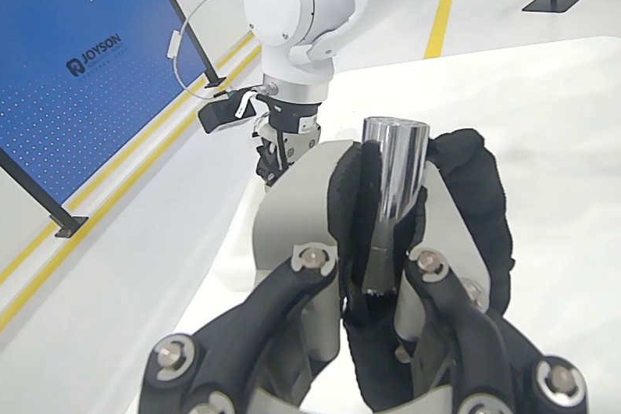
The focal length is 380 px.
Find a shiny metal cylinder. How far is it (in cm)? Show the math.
Pixel: (393, 145)
Opposite edges: (378, 293), (397, 118)
Size in pixels = √((397 - 378)² + (293 - 118)²) = 176 px
Real size ≈ 5.1 cm
Distance from the camera = focal length · real size / size in pixels = 380 · 5.1 / 176 = 11.0 cm
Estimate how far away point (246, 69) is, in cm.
297.6
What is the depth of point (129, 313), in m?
1.347
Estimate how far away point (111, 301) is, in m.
1.429
